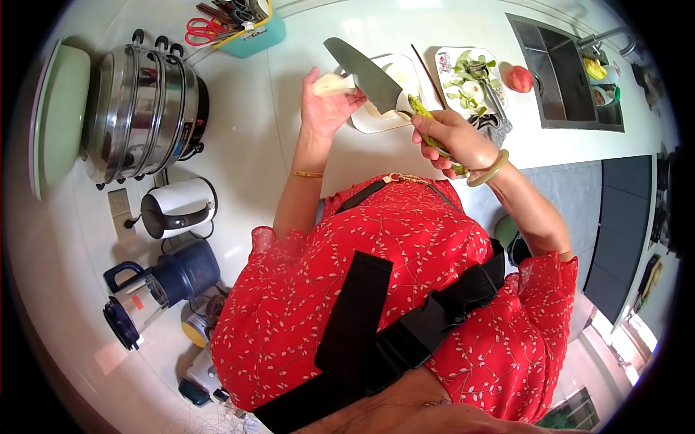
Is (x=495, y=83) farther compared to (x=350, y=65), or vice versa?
(x=495, y=83)

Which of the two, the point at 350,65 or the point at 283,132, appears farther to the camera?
the point at 283,132

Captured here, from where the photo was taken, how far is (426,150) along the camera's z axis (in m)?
0.253

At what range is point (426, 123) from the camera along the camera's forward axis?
0.750 ft

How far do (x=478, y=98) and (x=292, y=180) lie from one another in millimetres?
499

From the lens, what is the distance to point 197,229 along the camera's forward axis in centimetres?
66.2

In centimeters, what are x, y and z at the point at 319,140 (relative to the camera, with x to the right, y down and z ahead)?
(-4.4, -10.3, 35.3)

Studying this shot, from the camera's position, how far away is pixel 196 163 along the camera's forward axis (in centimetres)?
64.4

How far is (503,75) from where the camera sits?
1.434ft

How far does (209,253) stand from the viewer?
0.666 metres

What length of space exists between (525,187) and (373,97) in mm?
226

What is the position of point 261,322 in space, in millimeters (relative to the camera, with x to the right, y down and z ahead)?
(-72, 101, 161)

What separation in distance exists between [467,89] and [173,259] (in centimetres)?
102.2

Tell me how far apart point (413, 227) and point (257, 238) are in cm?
22.3

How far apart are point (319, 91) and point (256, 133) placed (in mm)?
358

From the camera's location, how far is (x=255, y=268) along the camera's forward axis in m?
0.250

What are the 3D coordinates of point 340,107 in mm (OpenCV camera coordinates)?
(-9, -164, 354)

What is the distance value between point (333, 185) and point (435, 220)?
391mm

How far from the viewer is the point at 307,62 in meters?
0.540

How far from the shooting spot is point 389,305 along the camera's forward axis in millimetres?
154
